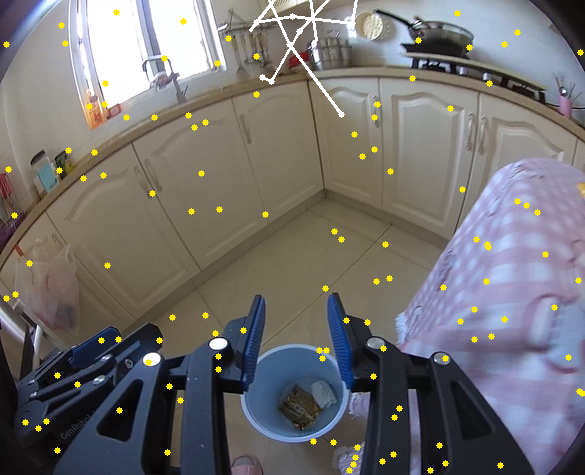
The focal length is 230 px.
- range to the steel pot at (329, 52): 98 centimetres
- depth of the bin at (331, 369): 49 centimetres
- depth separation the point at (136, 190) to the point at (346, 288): 24 centimetres
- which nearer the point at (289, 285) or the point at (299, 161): the point at (289, 285)
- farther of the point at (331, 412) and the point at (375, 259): the point at (375, 259)
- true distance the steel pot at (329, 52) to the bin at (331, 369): 155 centimetres
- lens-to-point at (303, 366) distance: 57 centimetres
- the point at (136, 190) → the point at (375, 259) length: 104 centimetres
